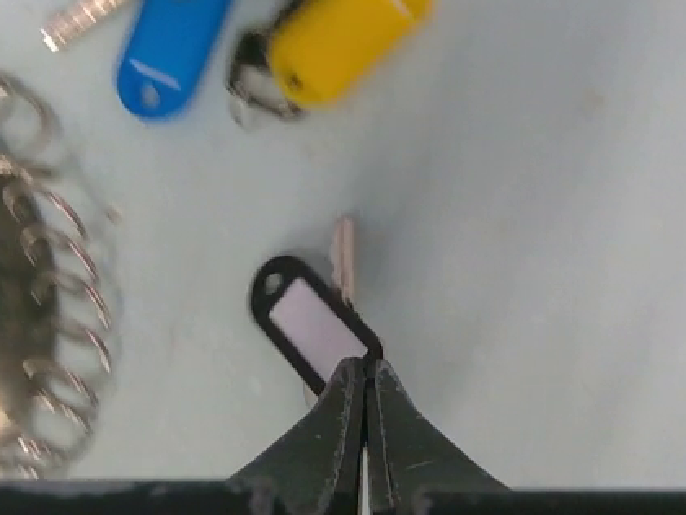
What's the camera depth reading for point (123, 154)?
About 18 cm.
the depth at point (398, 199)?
I'd say 18 cm.
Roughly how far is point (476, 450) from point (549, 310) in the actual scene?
Close to 5 cm.
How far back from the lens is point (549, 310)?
Close to 18 cm.
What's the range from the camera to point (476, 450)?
The camera is 18 cm from point (476, 450).
